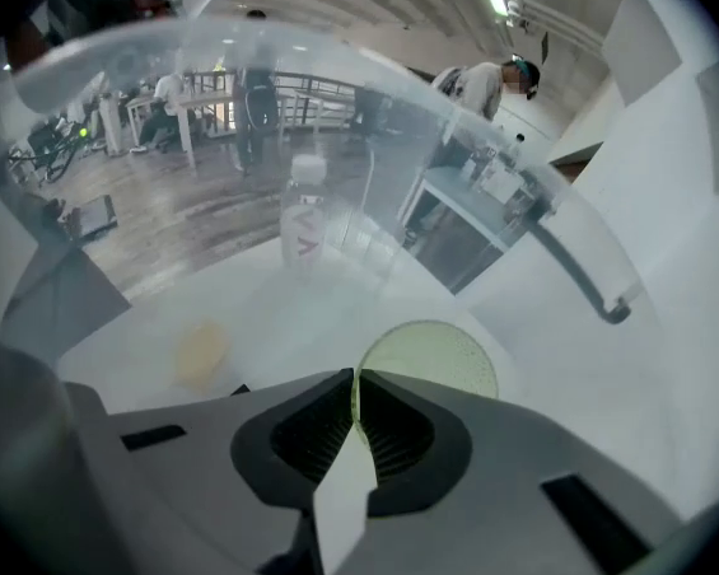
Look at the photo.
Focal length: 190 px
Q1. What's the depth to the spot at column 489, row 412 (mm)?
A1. 64 mm or so.

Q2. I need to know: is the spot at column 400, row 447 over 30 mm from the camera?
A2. yes

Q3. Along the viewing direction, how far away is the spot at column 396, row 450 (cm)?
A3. About 7.7 cm.

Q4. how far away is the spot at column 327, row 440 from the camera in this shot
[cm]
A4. Looks like 8.5 cm.

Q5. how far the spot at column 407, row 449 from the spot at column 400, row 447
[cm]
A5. approx 0.5 cm

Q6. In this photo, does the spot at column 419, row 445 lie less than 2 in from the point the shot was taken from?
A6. no

